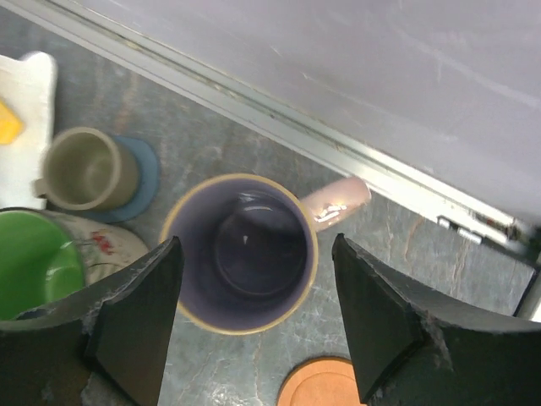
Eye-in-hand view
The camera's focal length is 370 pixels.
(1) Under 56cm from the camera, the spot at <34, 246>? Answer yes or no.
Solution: Yes
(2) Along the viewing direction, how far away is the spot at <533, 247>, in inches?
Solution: The spot at <533, 247> sits about 13.5in away.
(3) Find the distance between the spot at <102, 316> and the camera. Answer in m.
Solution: Somewhere near 0.073m.
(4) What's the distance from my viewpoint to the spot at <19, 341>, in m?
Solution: The camera is 0.048m from the spot at <19, 341>.
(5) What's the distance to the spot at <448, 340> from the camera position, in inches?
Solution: Estimated at 2.3in.
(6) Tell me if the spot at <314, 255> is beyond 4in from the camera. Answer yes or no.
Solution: Yes
